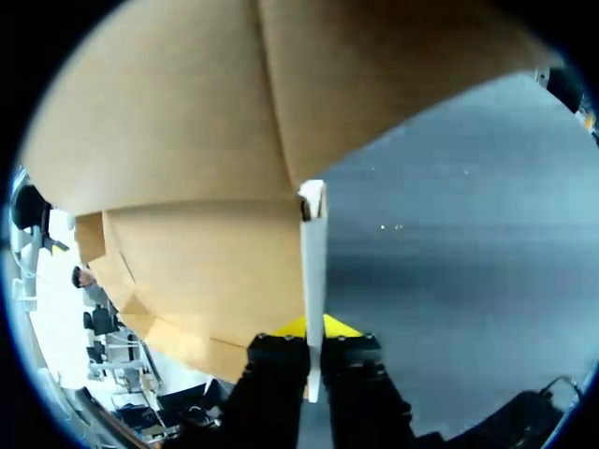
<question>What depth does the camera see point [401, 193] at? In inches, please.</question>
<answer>6.2 in</answer>
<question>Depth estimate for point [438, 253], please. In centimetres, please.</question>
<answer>13.5 cm</answer>
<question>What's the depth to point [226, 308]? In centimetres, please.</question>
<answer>12.2 cm</answer>
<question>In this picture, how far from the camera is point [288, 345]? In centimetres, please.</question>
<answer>7.2 cm</answer>
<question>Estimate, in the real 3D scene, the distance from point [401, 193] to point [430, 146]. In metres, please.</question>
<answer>0.064 m</answer>
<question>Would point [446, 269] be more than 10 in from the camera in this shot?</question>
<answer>no</answer>
